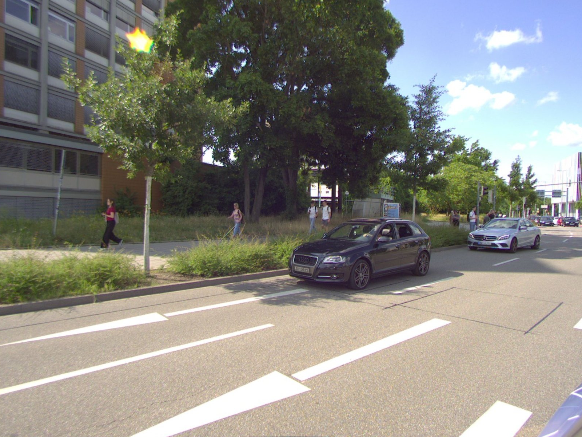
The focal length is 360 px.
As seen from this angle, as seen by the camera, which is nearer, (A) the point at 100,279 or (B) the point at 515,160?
(A) the point at 100,279

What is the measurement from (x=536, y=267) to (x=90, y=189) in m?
23.4

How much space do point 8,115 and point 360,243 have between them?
3391 centimetres

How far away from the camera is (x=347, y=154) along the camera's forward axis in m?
20.4

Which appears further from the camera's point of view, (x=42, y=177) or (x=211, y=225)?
(x=42, y=177)

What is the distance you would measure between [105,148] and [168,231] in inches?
339

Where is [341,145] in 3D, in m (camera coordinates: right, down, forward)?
(2.74, -3.80, 19.54)

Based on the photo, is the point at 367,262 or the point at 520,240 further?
the point at 520,240

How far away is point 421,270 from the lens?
9046 millimetres

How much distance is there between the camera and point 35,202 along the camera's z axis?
19887mm

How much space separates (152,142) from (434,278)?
7.07 metres

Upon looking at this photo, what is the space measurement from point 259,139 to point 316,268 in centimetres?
1229

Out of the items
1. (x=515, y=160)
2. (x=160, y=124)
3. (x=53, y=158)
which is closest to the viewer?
(x=160, y=124)

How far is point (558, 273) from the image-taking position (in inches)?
371

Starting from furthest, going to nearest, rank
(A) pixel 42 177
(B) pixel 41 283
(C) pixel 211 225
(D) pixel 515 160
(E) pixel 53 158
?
(D) pixel 515 160 > (E) pixel 53 158 > (A) pixel 42 177 > (C) pixel 211 225 > (B) pixel 41 283

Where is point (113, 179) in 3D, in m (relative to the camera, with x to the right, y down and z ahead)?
(-11.70, -2.48, 23.84)

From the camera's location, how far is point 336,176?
2312cm

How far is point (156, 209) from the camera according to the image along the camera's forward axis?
27118 mm

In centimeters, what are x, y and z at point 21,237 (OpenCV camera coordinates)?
(-851, 59, 1148)

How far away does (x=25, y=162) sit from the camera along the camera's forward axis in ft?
63.8

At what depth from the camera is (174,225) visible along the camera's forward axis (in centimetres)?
1860

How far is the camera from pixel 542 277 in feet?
28.8

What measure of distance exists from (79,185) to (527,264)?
916 inches
